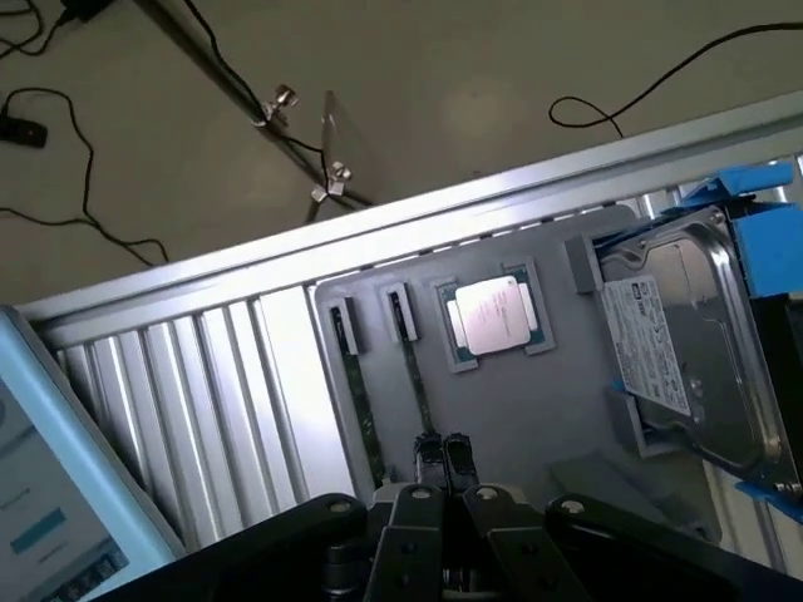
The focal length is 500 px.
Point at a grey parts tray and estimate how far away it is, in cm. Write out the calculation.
Position in the image: (528, 406)
Edge pixels: (470, 244), (535, 503)
Apparent size = √((535 - 470)² + (503 - 244)²) = 267 px
Physical size ≈ 16.5 cm
Depth = focal length · physical size / apparent size = 500 · 16.5 / 267 = 30.9 cm
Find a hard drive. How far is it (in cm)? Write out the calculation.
Position in the image: (679, 312)
Edge pixels: (650, 229), (737, 475)
Apparent size = √((737 - 650)² + (475 - 229)²) = 261 px
Physical size ≈ 10.0 cm
Depth = focal length · physical size / apparent size = 500 · 10.0 / 261 = 19.2 cm
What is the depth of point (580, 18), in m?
1.174
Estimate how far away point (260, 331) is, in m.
0.326
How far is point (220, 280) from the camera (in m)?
0.329
